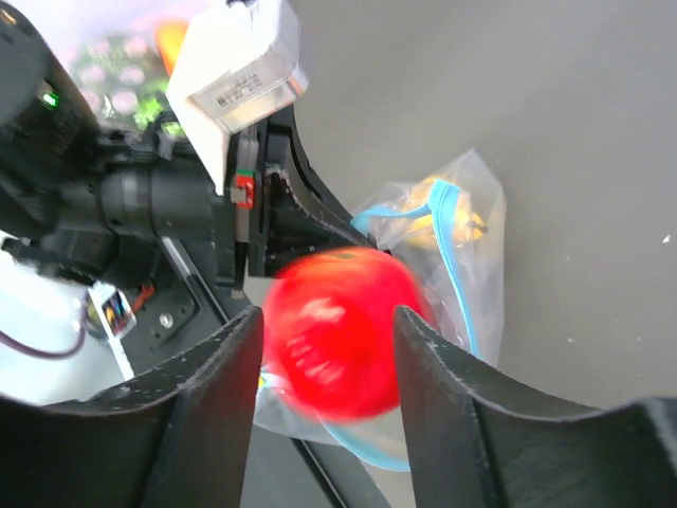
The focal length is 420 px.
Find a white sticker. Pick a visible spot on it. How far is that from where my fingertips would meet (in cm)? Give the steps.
Where the fingertips would meet: at (328, 313), depth ≈ 14.9 cm
White sticker: at (235, 93), depth ≈ 15.4 cm
Forward = object depth - fingertip depth = 15.4 - 14.9 = 0.5 cm
Right of the fingertips ≈ -3.5 cm
Down from the fingertips ≈ -8.1 cm
Straight-line distance = √(forward² + right² + down²) = √(0.5² + (-3.5)² + (-8.1)²) = 8.8 cm
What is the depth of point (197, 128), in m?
0.162
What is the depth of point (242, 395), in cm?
10.8
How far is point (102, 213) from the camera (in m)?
0.206
